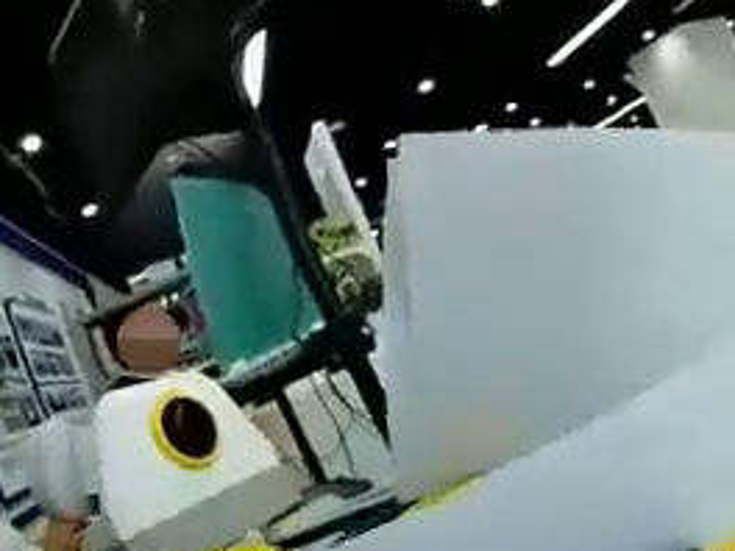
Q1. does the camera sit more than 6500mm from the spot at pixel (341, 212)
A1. Nope.

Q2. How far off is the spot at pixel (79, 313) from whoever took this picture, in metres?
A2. 4.708m.

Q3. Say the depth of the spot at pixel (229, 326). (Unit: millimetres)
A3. 737mm.

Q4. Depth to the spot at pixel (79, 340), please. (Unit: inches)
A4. 170.9in.

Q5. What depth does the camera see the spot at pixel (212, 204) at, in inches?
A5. 30.4in.

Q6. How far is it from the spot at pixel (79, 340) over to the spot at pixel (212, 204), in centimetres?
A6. 421.2cm.

